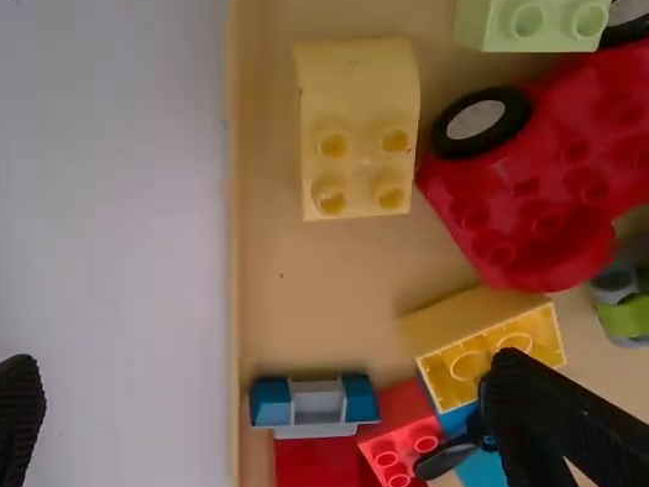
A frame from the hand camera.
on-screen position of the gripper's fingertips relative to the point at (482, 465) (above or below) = Above
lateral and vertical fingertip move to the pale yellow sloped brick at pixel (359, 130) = 1.0 in right, 1.3 in up
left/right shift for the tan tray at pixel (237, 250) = 0.4 in left
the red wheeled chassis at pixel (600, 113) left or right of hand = Right
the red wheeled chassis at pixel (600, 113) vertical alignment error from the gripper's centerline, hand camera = 1.5 in up
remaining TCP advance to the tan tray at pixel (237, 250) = 2.6 in
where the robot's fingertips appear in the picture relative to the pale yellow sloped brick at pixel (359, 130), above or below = Below
